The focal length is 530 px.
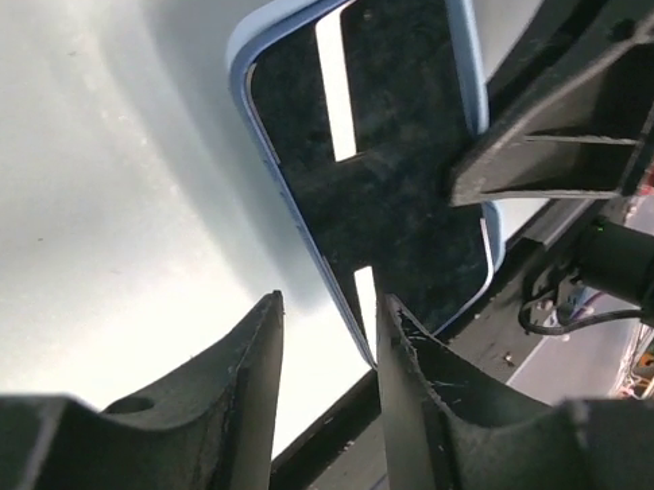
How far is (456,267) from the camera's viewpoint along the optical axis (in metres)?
0.216

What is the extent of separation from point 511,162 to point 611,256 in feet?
1.019

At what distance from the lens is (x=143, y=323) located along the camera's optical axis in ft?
0.612

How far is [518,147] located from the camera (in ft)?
0.620

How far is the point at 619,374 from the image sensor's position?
891 millimetres

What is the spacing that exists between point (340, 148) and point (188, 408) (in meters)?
0.109

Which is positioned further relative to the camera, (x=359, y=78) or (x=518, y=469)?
(x=359, y=78)

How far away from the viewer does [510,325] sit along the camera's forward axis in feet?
1.412

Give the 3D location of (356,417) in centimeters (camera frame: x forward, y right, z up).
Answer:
(32.1, 1.8, -10.6)

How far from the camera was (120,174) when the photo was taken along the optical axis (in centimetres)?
16.2

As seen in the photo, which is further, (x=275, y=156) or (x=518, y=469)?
(x=275, y=156)

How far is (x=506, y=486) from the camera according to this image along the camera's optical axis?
4.7 cm

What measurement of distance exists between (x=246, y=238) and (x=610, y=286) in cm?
36.9

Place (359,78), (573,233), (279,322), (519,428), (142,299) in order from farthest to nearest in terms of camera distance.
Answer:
(573,233) > (142,299) > (359,78) > (279,322) > (519,428)

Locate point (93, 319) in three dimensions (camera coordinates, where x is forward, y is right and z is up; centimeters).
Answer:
(17.3, -7.6, -2.4)

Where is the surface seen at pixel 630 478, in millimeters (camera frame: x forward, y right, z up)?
(31, 18, -14)

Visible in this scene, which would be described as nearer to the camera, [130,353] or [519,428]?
[519,428]

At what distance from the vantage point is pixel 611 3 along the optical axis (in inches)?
6.99

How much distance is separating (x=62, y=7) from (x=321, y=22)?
6.7 centimetres

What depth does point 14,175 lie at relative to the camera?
0.465ft

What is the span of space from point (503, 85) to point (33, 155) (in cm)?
15.7

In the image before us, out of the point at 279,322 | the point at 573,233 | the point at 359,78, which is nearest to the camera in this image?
the point at 279,322

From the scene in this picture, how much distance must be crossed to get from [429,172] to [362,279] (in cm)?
4.6
